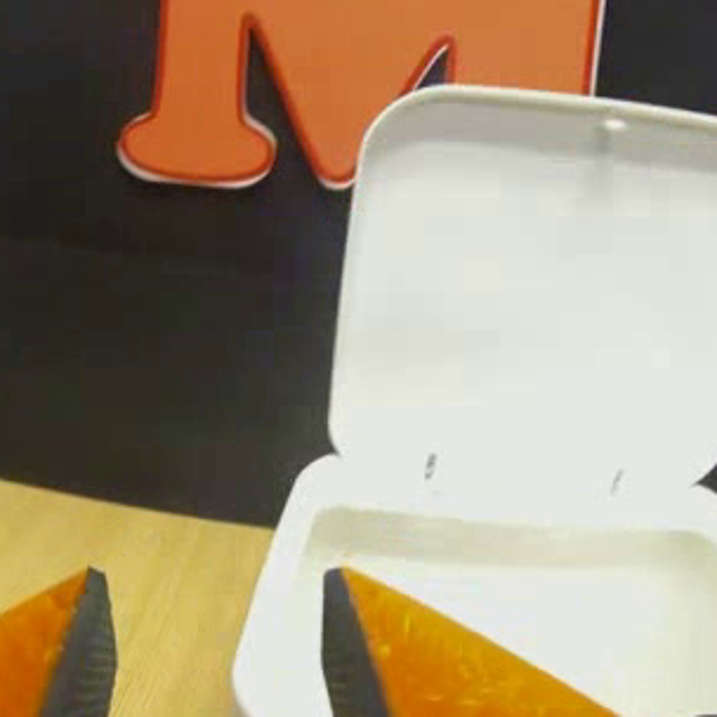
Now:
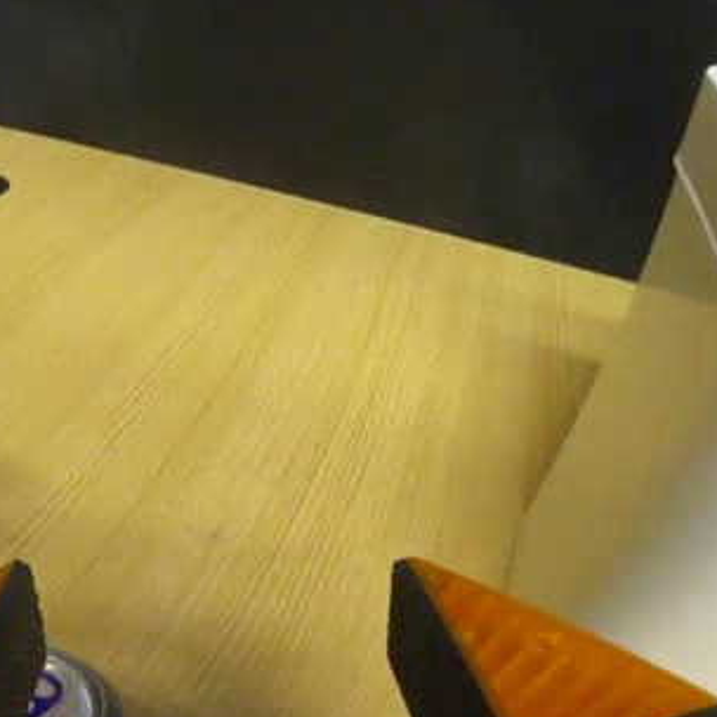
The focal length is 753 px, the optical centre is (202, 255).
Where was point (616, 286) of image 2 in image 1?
hidden
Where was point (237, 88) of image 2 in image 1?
[7, 405]
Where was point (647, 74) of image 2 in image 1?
hidden
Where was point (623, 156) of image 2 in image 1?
hidden
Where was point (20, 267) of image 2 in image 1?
out of view
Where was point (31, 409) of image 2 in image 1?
out of view
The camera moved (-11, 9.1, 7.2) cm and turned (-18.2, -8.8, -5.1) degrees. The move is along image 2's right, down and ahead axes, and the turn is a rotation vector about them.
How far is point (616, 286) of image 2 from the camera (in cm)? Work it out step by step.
In image 1: hidden, so can't triangulate
Depth by eye ≈ 58.9 cm
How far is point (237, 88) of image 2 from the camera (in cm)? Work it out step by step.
In image 1: (7, 405)
Lens distortion: too large to triangulate
Depth by eye ≈ 65.0 cm
